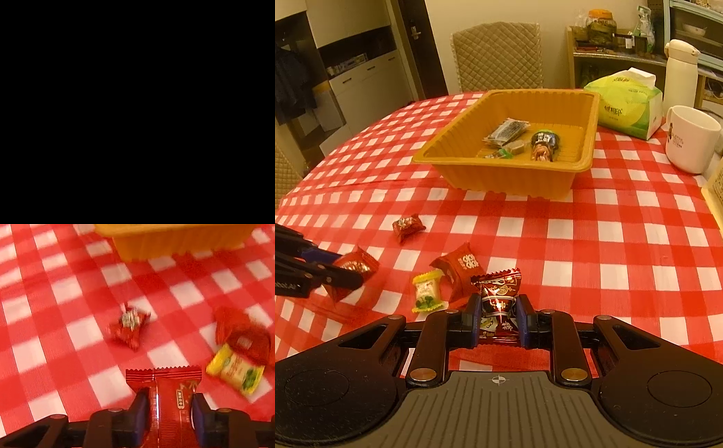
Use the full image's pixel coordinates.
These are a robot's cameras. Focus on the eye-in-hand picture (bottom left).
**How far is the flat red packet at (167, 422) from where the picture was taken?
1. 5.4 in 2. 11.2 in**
1.

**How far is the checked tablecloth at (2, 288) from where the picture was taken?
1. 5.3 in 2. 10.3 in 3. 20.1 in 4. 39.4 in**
2.

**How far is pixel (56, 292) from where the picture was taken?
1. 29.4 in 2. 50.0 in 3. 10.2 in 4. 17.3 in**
3.

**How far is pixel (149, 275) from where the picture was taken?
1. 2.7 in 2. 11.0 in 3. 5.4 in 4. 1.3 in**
2.

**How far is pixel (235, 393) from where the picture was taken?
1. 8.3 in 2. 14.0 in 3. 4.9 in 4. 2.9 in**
1.

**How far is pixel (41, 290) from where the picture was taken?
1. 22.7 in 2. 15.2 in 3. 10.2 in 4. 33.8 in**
3.

